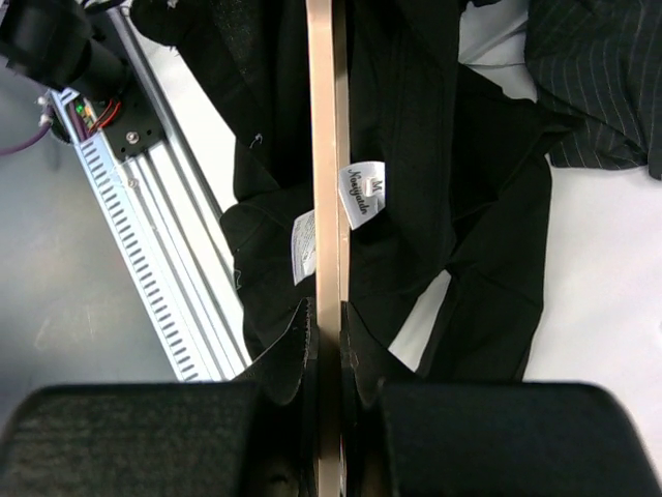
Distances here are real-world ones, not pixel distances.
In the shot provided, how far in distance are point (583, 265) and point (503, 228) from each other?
8.9cm

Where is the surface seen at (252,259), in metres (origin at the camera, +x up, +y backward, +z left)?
(-0.006, -0.380, 0.077)

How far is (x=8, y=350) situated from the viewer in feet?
1.722

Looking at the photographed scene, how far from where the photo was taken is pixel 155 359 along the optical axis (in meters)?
0.483

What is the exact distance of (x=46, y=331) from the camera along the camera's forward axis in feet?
1.688

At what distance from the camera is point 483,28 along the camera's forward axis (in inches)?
14.98

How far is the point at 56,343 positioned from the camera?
20.12 inches

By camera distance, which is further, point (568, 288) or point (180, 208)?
point (180, 208)

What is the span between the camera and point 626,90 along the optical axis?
0.364 m

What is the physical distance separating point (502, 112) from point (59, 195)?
0.528 meters

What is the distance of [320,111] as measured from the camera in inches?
4.36

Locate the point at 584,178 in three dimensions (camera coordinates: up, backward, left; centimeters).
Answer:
(7.3, -39.5, -24.6)

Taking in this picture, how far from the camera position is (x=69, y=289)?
0.510 meters

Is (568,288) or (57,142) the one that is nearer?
(568,288)

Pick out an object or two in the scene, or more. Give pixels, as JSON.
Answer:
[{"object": "tan wooden hanger", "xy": [329, 155]}]

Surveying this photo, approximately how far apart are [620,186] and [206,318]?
456mm

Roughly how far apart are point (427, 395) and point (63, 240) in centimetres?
59.9
